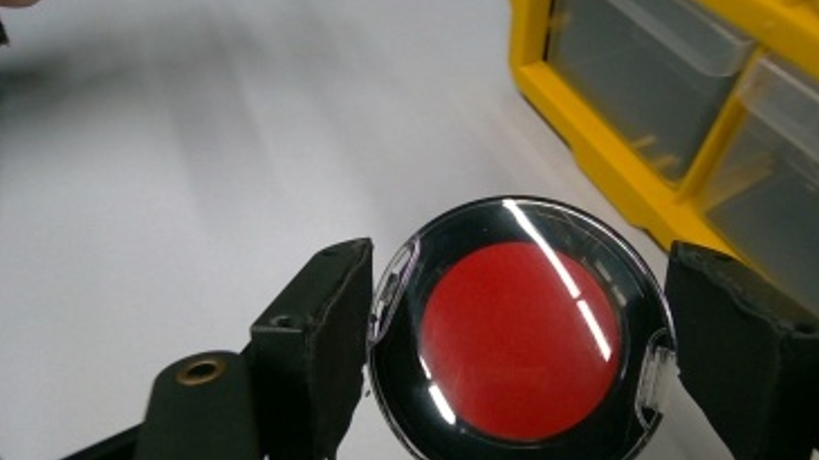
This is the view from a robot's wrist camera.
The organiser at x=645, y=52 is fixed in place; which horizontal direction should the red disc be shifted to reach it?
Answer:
right
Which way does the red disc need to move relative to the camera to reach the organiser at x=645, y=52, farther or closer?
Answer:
farther
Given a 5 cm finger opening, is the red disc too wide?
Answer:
no
